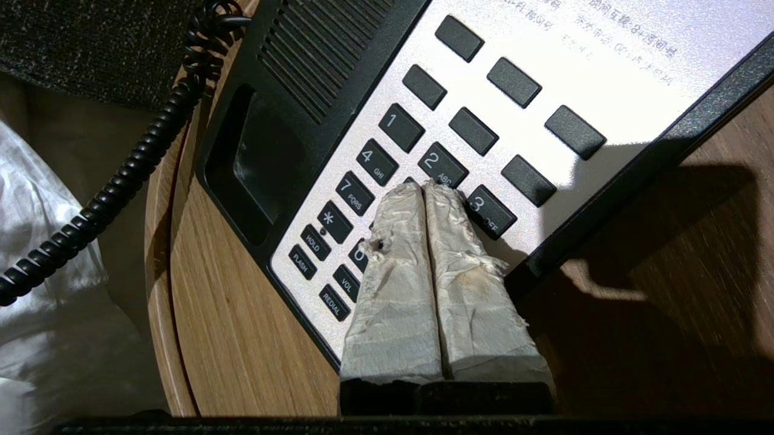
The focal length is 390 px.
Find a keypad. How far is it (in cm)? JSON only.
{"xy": [439, 165], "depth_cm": 12.2}
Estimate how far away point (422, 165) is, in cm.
12.6
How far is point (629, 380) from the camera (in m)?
0.141
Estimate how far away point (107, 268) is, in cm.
41.2
